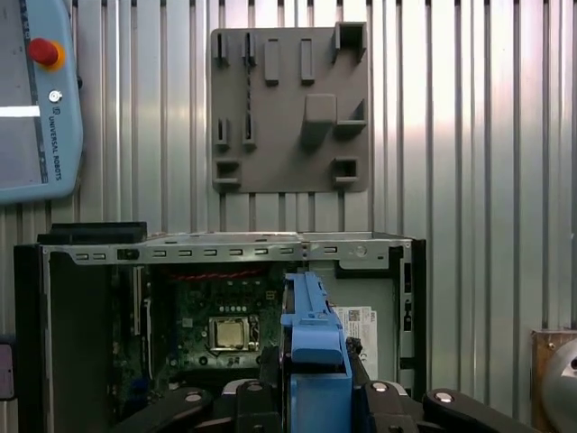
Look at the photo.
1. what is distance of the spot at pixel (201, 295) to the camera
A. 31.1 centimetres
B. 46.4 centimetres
B.
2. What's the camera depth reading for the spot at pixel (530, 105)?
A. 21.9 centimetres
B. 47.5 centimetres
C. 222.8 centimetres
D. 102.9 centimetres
B.
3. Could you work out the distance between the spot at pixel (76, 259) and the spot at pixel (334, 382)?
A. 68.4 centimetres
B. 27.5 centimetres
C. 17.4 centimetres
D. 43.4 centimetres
B.
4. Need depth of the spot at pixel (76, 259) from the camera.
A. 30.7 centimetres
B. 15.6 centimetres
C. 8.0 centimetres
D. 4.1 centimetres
A.
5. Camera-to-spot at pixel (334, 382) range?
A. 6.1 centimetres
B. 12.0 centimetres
B.
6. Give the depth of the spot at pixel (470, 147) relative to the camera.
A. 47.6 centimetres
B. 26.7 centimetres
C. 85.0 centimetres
A.
